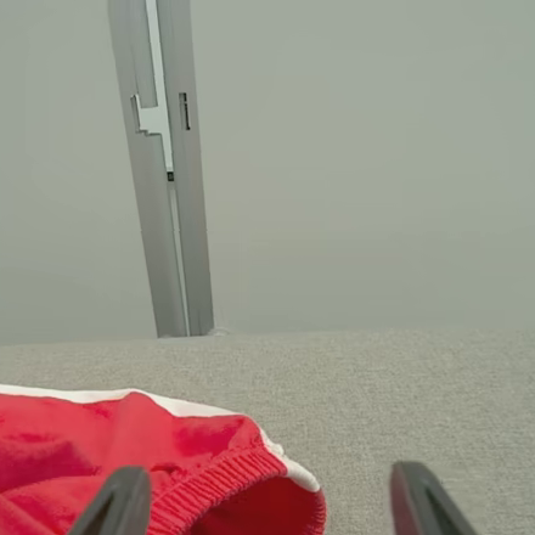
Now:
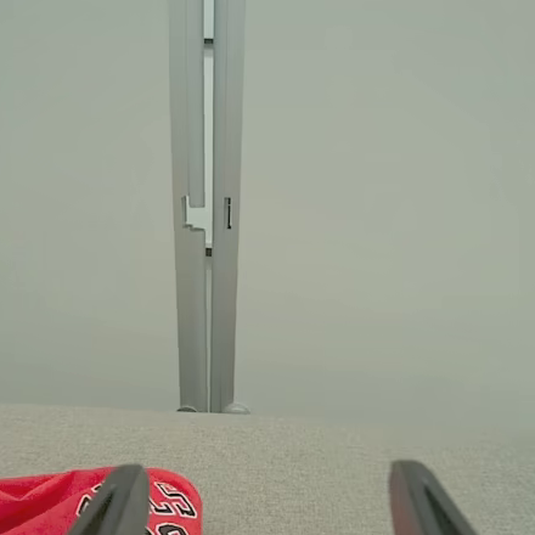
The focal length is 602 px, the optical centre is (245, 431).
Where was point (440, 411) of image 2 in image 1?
[437, 316]
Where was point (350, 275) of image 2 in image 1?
[329, 172]
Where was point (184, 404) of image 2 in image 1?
[162, 334]
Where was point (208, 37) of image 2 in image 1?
out of view
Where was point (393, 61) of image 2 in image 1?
out of view
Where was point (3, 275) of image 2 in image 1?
out of view
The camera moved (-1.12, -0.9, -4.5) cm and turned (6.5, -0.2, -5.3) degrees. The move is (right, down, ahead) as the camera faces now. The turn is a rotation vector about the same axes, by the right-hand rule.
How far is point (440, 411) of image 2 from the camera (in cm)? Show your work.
Match in image 1: (437, 316)
Lens distortion: small
With the camera's turn undone = (437, 316) rotated by (-6.5, 0.2, 5.3) degrees = (443, 403)
Parallax in y = 403 - 411 = -8 px, too small to triangulate
Estimated depth: about 79.6 cm
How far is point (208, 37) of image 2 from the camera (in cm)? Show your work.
Match in image 1: out of view, so can't triangulate
Estimated depth: about 62.7 cm
